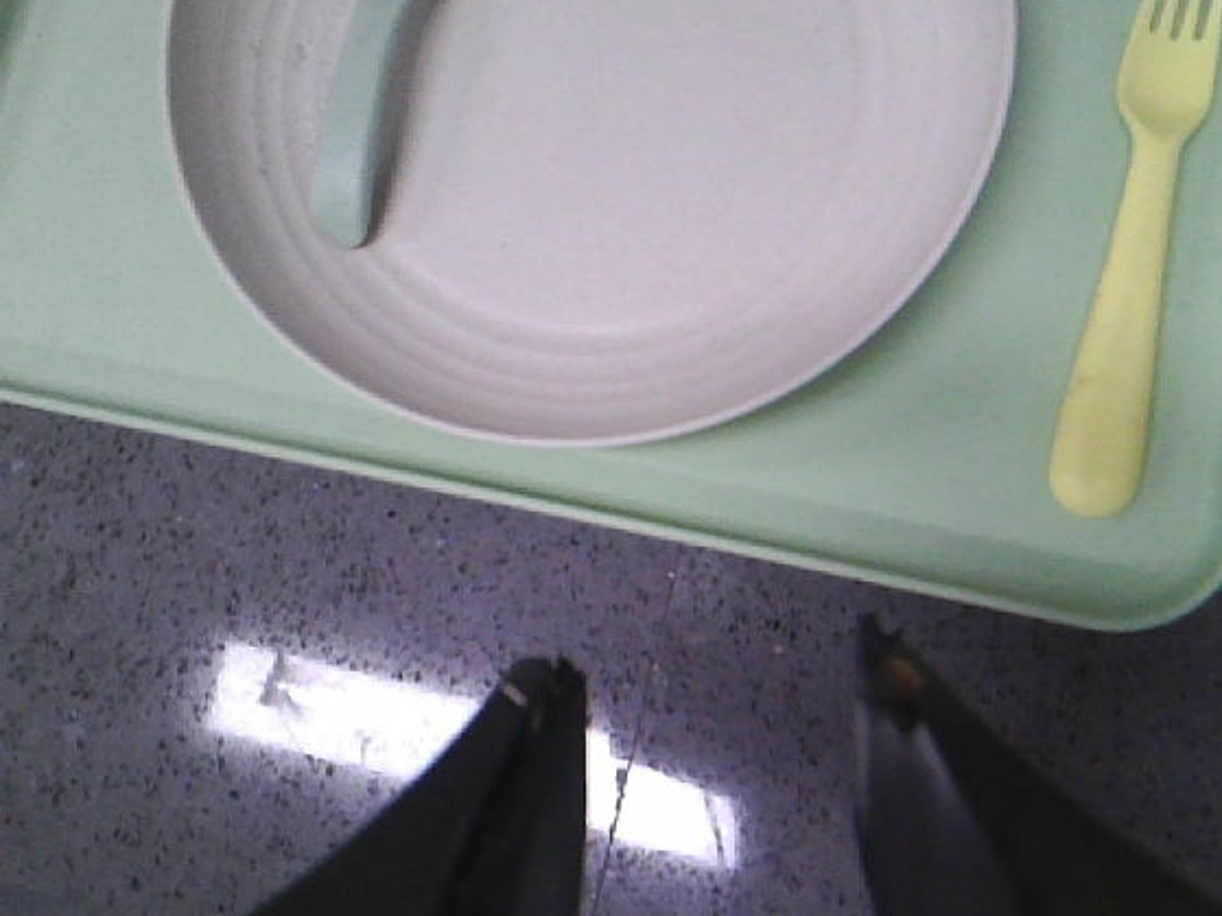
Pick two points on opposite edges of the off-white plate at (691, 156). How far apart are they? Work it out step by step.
Real size ≈ 20.4 cm
Edges: (189, 190), (978, 190)
Size in pixels = 978 - 189 = 789 px
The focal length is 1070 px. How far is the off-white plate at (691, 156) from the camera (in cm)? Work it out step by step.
Depth = focal length * real size / size in pixels = 1070 * 20.4 / 789 = 27.7 cm
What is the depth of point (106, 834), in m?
0.289
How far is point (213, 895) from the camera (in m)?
0.284
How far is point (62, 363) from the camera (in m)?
0.310
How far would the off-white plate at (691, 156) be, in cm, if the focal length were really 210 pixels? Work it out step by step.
Depth = focal length * real size / size in pixels = 210 * 20.4 / 789 = 5.4 cm
